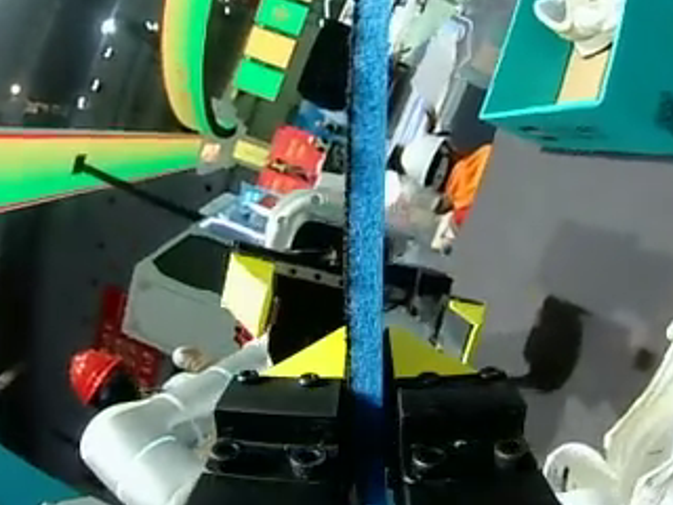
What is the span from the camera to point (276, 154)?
26.601 ft

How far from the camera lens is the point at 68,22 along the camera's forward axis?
523.8cm

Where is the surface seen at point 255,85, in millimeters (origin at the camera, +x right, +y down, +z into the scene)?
(-1535, -3040, 7726)

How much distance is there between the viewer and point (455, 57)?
451.6cm

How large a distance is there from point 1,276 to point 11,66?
3.36m

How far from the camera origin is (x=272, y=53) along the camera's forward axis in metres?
7.55

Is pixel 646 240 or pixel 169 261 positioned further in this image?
pixel 169 261

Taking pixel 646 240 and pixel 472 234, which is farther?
pixel 472 234

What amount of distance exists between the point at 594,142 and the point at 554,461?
1.402 ft

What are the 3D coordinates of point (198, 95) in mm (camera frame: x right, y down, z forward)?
(-2599, -2810, 7612)

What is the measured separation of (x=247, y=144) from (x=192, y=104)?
1.32 m

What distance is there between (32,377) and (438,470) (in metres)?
8.96

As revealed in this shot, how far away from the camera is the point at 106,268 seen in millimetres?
7327

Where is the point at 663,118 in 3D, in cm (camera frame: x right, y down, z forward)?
(35.0, -12.7, 36.7)

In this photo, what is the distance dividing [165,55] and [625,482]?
341.14 inches

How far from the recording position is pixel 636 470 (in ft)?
0.83

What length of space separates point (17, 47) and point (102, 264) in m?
4.02

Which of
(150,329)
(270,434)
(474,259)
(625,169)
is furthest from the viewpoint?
(150,329)

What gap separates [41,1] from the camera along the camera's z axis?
4533mm

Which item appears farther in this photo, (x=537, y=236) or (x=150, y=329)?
(x=150, y=329)

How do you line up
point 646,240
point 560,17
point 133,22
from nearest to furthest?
point 646,240 < point 560,17 < point 133,22

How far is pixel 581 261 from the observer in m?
0.55

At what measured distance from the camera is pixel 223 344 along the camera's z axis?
209.81 inches
